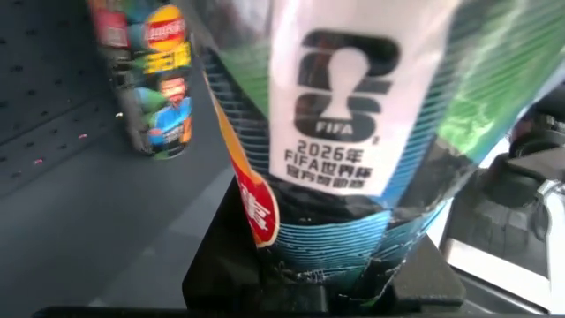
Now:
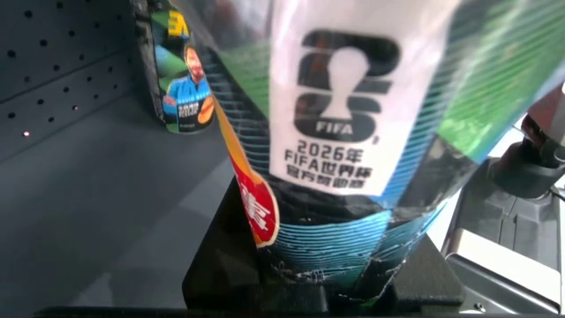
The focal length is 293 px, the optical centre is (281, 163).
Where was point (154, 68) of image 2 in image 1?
[137, 107]
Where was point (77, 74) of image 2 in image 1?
[65, 117]
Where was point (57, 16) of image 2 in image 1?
[44, 67]
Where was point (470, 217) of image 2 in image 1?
[460, 227]
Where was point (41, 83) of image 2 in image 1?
[31, 128]
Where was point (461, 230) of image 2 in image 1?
[451, 240]
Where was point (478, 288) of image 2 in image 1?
[468, 296]
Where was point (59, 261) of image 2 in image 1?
[47, 295]
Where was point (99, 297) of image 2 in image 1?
out of view
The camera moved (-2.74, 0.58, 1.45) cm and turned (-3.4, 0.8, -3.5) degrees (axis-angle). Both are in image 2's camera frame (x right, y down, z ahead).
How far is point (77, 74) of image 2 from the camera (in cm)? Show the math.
Same point in image 1: (65, 117)
Lens distortion: small
With the camera's turn undone = (65, 117) rotated by (3.4, -0.8, 3.5) degrees = (60, 85)
Parallax in x = 60 − 77 = -17 px
Pixels from centre = 60 − 281 = -221 px
Depth = (focal length × move right − pixels from centre × move ahead) ÷ parallax = (293 × (-2.74) − (-221) × 1.45) ÷ (-17) = (-802.82 − (-320.45)) ÷ (-17) = -482.37 ÷ (-17) = 28.4 cm
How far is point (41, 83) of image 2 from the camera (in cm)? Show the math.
Same point in image 1: (31, 128)
Lens distortion: small
With the camera's turn undone = (31, 128) rotated by (3.4, -0.8, 3.5) degrees = (24, 94)
Parallax in x = 24 − 41 = -17 px
Pixels from centre = 24 − 281 = -257 px
Depth = (focal length × move right − pixels from centre × move ahead) ÷ parallax = (293 × (-2.74) − (-257) × 1.45) ÷ (-17) = (-802.82 − (-372.65)) ÷ (-17) = -430.17 ÷ (-17) = 25.3 cm
